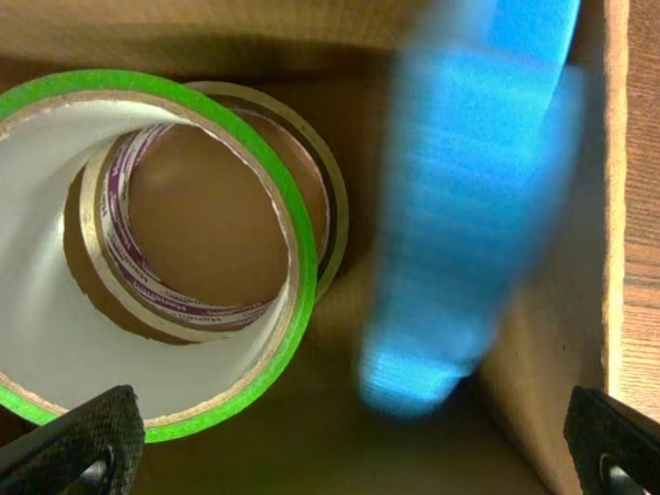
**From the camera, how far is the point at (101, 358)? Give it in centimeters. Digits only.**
15.3

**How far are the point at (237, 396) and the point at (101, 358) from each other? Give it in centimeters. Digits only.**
5.7

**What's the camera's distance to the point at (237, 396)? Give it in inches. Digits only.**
5.0

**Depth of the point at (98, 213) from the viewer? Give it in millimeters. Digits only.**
169

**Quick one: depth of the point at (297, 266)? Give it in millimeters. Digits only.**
117

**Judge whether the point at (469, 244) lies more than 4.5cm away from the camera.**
yep

